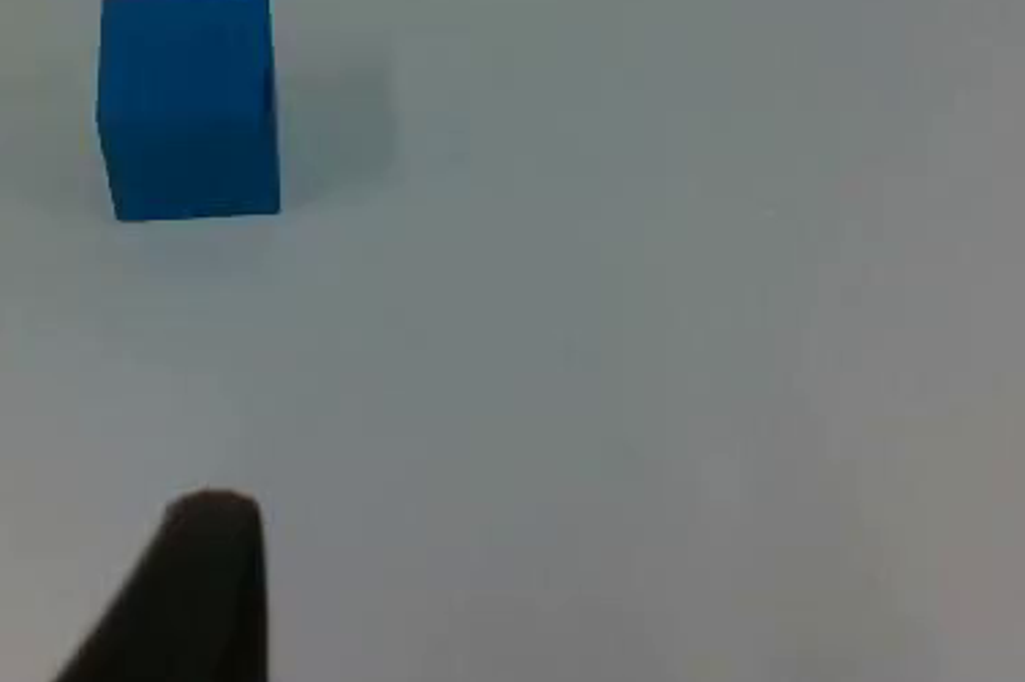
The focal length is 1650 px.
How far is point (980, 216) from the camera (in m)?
0.487
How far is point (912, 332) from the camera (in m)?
0.461
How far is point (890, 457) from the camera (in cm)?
43.5
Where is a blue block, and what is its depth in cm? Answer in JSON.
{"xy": [186, 55], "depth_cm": 47.4}
